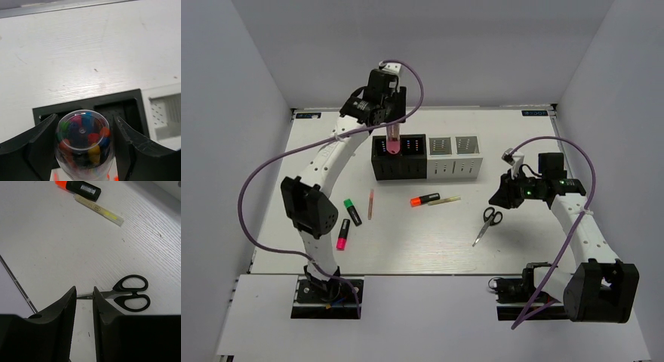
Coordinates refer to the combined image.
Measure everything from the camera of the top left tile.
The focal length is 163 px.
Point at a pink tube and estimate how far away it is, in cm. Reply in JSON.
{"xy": [82, 153], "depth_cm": 11.4}
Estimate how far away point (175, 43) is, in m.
0.42
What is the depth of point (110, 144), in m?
0.12
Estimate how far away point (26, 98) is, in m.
0.40
